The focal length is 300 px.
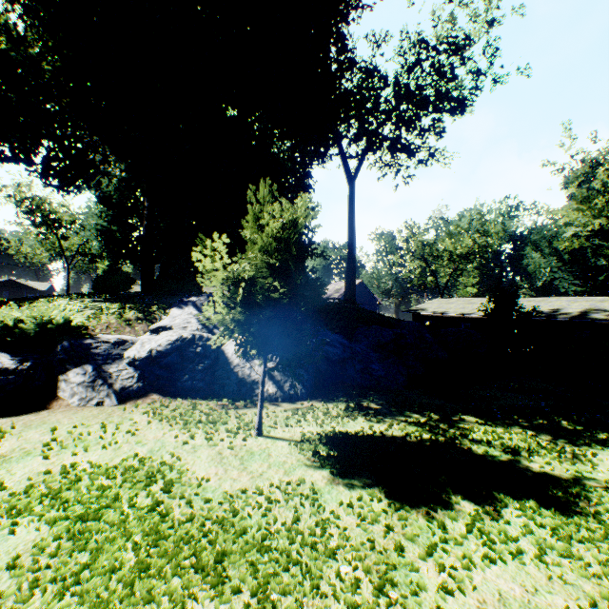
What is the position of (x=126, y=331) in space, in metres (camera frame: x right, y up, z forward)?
(-5.84, -0.89, 9.97)

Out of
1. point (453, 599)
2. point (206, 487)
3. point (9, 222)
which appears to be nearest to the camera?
point (453, 599)

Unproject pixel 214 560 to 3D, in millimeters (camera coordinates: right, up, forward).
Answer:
(-896, -2556, 3035)

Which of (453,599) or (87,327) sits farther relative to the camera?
(87,327)

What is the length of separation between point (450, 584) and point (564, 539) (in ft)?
5.83

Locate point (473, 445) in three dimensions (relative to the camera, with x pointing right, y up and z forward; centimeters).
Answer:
(358, -299, 645)

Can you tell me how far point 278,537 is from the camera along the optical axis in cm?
346

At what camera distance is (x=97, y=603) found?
2.49 meters

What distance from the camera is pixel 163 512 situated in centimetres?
365

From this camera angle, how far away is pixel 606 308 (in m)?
24.4

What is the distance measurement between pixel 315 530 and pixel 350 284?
15591 mm

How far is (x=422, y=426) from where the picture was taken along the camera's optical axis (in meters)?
7.32

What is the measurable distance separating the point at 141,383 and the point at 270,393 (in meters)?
3.46

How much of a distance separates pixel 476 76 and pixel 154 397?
21402 millimetres

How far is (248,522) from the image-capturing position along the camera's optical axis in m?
3.56

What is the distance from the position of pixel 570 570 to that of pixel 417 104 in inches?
782

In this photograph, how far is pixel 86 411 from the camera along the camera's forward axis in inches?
270

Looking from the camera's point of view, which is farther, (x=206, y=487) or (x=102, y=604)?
(x=206, y=487)

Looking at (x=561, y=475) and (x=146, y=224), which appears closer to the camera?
(x=561, y=475)

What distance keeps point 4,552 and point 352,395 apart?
8212 mm

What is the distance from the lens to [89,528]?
333 cm

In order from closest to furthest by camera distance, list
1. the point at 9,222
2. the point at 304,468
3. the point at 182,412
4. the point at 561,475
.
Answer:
the point at 304,468 < the point at 561,475 < the point at 182,412 < the point at 9,222

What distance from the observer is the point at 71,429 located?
19.3ft
